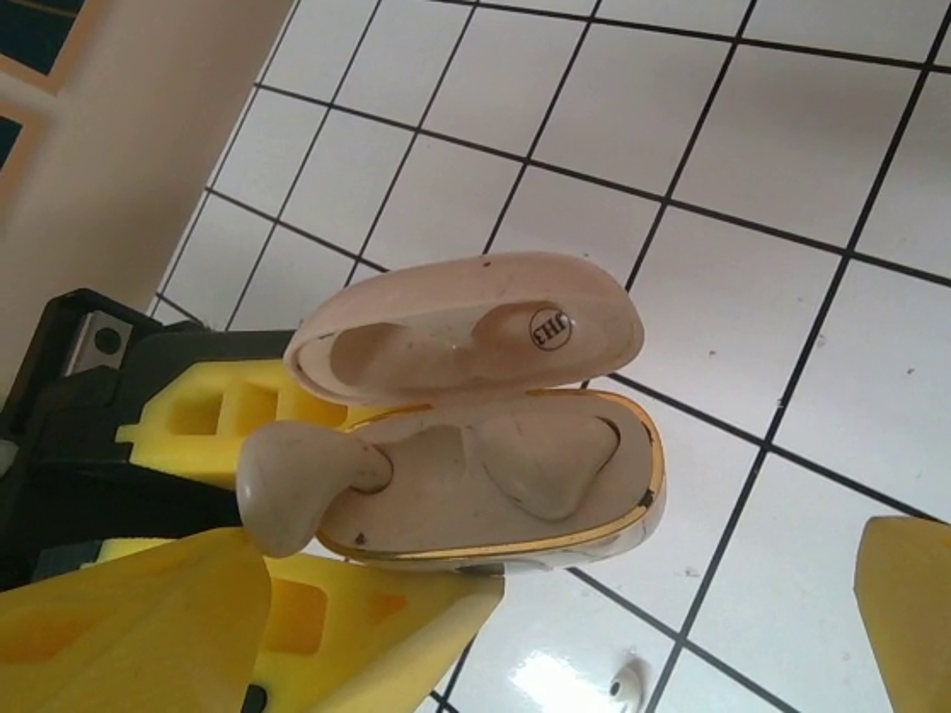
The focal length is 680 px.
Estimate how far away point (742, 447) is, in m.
0.32
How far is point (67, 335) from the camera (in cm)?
15.3
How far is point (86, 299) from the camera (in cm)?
15.5
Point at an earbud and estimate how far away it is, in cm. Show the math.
Pixel: (297, 466)
Opposite edges: (242, 517), (351, 435)
Size in the image = √((351 - 242)² + (517 - 435)²) = 136 px
True size ≈ 1.9 cm
Depth = focal length × true size / size in the image = 680 × 1.9 / 136 = 9.5 cm
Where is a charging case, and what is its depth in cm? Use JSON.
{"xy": [520, 473], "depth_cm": 9.9}
